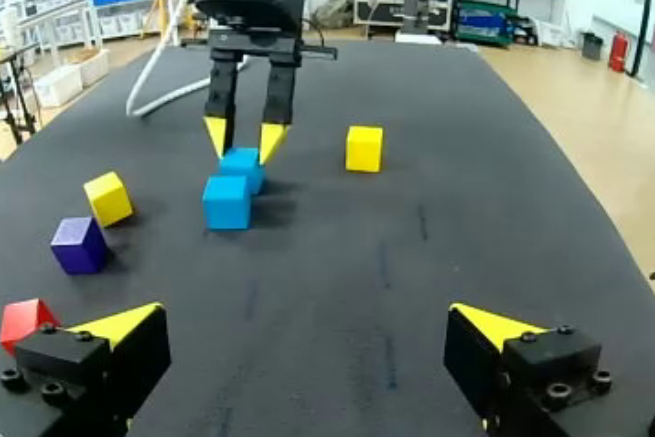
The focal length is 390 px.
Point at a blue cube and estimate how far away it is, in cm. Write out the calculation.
Location: (225, 196)
Edges: (226, 176), (226, 229)
Size in the image = 229 - 176 = 53 px
Actual size: about 4.0 cm
Depth = focal length * actual size / size in the image = 390 * 4.0 / 53 = 29.4 cm
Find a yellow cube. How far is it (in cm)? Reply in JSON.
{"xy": [108, 196], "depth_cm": 27.7}
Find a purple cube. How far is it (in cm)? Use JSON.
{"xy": [79, 244], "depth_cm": 22.4}
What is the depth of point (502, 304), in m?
0.217
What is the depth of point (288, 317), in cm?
21.8
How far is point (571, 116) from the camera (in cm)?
223.6
